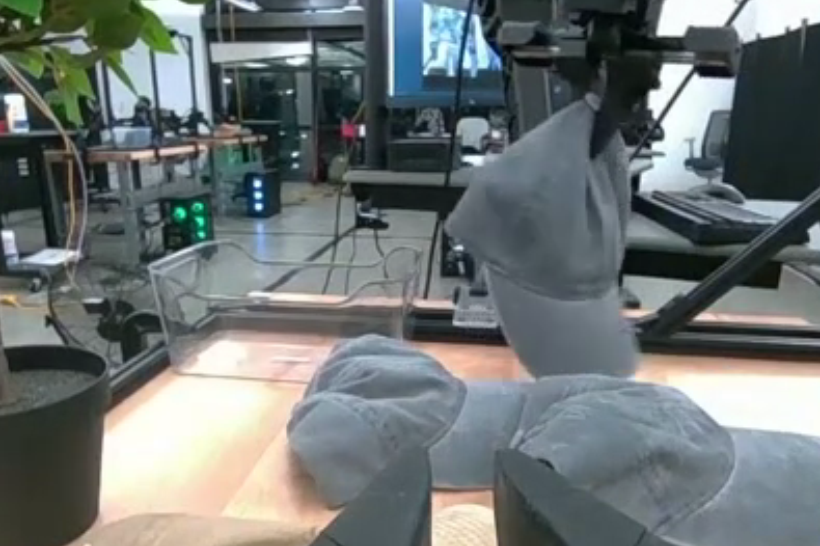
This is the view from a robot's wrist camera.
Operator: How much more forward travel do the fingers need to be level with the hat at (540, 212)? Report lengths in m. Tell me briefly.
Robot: 0.401 meters along the approach axis.
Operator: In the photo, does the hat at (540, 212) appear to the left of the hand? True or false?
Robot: False.
